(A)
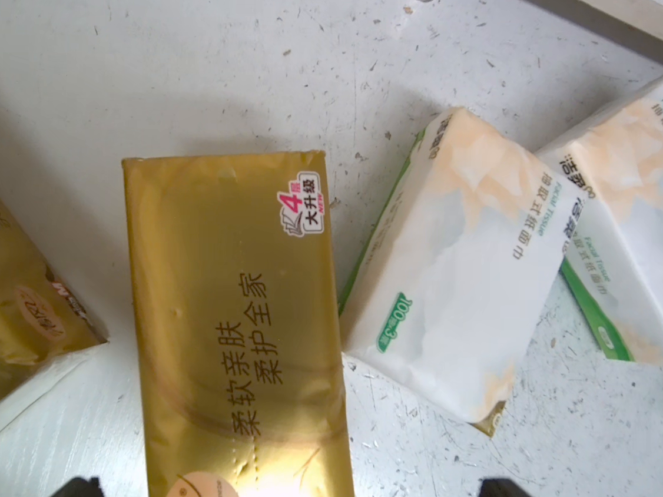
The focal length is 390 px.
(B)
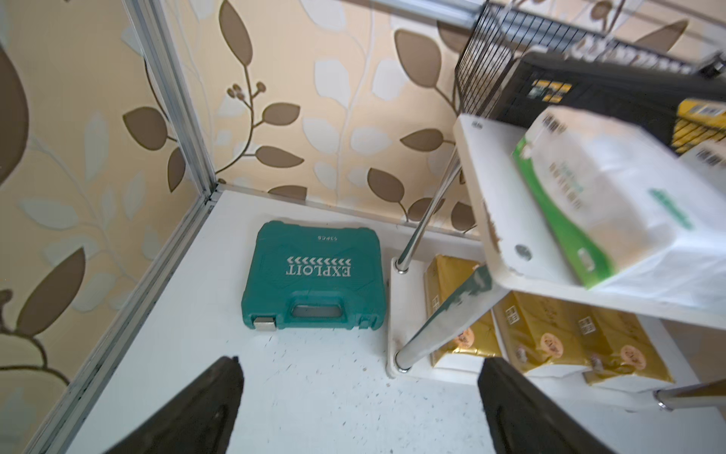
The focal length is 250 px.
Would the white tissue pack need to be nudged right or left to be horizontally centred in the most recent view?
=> left
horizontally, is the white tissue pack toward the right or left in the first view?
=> right
